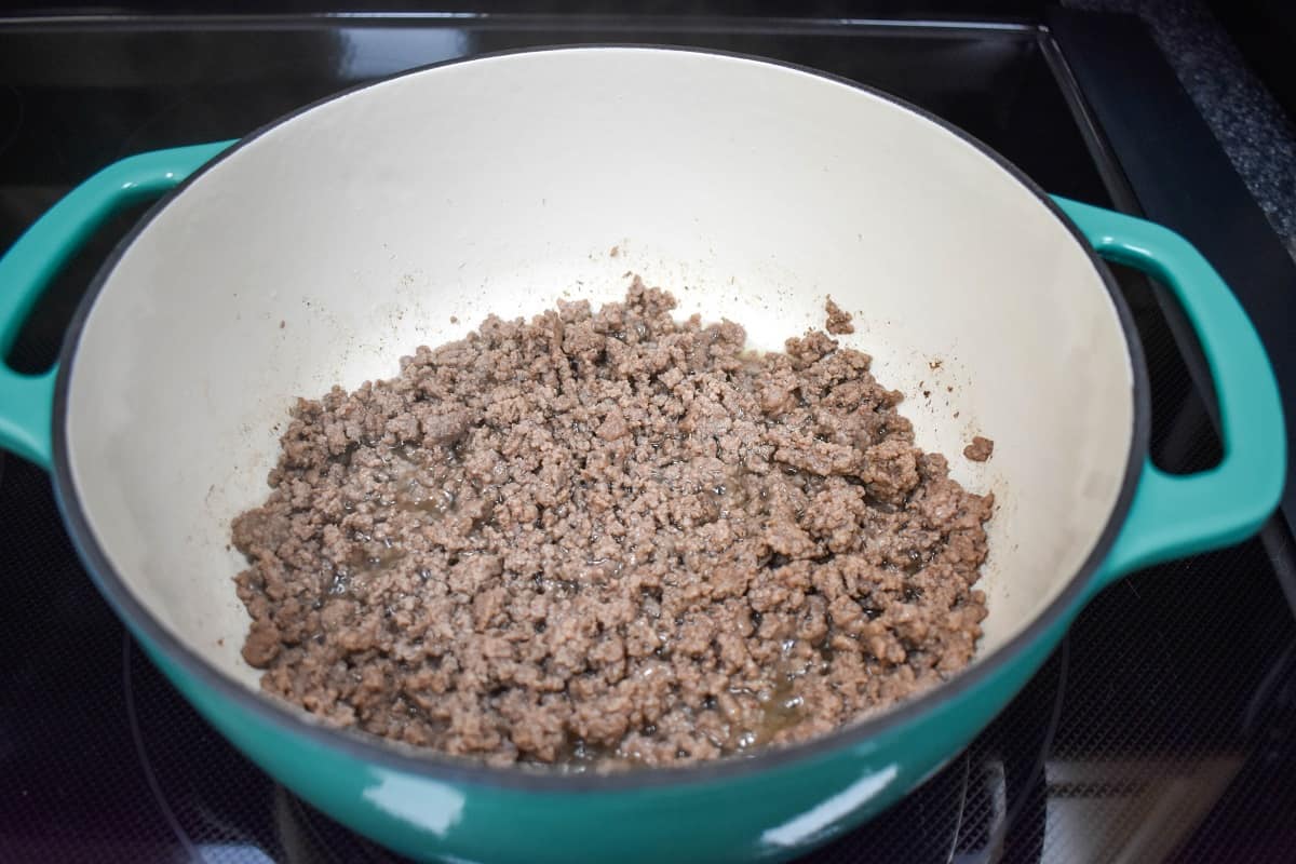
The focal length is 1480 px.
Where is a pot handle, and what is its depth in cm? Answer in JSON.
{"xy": [1237, 391], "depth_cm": 37.1}
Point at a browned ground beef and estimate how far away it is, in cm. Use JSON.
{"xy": [611, 543], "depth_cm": 44.6}
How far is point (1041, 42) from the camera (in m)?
0.56
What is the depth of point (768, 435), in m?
0.48
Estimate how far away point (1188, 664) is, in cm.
42.7
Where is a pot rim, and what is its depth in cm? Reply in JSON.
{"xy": [582, 781], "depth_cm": 30.0}
